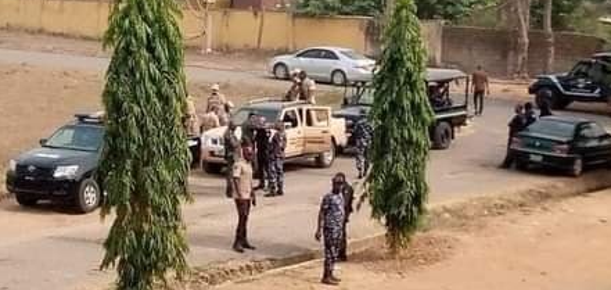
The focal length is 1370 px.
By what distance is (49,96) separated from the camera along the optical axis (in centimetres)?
4133

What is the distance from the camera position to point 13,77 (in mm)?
46645

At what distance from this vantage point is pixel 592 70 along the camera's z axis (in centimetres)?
4388

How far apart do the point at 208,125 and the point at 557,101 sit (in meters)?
17.6

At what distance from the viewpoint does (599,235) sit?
2526 cm

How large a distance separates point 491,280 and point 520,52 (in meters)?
33.7

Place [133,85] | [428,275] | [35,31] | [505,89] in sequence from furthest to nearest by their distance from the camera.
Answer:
[35,31]
[505,89]
[428,275]
[133,85]

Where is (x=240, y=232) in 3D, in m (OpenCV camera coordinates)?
(-1.01, 1.35, 21.19)

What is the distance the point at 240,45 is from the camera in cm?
6242

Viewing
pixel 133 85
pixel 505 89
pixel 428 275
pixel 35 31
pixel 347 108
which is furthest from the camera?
pixel 35 31

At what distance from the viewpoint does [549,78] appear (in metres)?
44.2

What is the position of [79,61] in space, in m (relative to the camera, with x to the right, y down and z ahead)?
(-8.90, -3.28, 53.96)

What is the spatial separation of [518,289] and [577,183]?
37.6 feet

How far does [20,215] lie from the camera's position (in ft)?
79.4

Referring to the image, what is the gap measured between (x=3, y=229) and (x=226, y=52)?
39.7 m

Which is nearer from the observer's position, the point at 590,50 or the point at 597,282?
the point at 597,282

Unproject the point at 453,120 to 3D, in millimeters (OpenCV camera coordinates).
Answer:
(3734, -627, 34848)

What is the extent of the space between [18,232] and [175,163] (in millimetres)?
6648

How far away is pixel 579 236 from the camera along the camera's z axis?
983 inches

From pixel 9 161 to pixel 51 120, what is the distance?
23.8ft

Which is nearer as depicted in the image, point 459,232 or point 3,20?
point 459,232

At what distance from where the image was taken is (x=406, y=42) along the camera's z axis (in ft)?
71.7

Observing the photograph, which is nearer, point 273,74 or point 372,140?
point 372,140
